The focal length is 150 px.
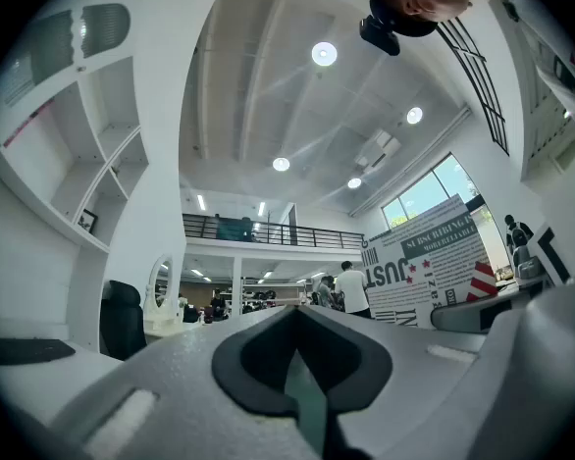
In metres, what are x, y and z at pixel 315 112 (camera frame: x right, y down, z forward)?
(0.756, -3.325, 3.515)

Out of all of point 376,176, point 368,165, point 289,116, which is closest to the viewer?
point 289,116

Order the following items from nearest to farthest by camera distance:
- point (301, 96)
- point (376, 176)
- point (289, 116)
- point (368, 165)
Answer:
1. point (301, 96)
2. point (289, 116)
3. point (368, 165)
4. point (376, 176)

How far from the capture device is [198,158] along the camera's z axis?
4.46 meters

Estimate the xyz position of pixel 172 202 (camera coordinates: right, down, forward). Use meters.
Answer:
(-1.465, -0.357, 1.615)

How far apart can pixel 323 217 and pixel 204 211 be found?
449.7 cm

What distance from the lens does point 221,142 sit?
4258 millimetres

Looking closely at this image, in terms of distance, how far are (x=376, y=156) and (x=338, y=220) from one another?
276.5 centimetres

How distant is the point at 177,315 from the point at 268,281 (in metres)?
4.03

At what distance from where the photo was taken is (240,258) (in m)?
3.98

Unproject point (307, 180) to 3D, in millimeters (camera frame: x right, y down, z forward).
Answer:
(740, -1833, 5345)

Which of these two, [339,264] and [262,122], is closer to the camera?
[262,122]

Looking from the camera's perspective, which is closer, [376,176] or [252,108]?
[252,108]

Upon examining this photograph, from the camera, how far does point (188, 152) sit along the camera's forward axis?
4.17 meters

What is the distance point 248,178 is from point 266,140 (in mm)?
1469

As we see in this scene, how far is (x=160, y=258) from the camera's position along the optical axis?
139.5 centimetres

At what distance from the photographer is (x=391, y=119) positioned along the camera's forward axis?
326.9 centimetres

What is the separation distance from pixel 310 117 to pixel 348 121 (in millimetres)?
1129

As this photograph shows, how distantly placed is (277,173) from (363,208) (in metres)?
3.61

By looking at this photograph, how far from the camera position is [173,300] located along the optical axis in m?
1.64

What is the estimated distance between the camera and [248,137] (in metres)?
4.16

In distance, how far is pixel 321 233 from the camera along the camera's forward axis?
5227 mm

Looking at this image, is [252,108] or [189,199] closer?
[252,108]
